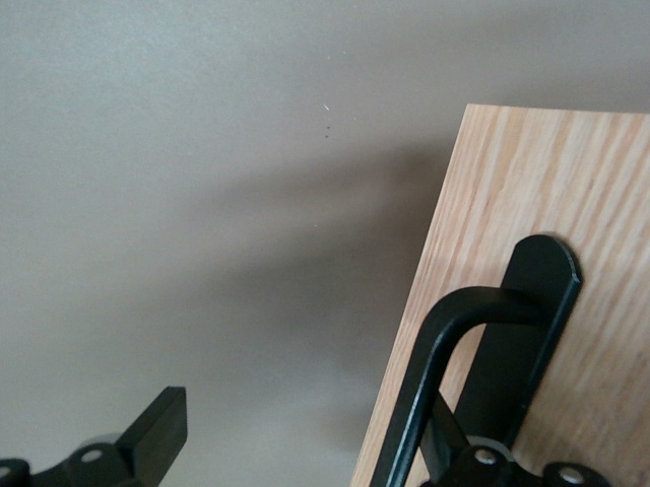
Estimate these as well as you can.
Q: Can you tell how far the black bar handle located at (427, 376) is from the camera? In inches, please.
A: It's roughly 4.9 in from the lens.
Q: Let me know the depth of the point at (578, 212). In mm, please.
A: Looks like 124 mm.
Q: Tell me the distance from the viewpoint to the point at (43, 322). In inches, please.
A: That's 13.9 in.
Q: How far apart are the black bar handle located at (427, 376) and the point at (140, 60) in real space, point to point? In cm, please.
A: Straight line: 30.3 cm.
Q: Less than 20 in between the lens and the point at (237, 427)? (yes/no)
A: Yes
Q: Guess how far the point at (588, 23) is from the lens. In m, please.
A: I'd estimate 0.342 m.
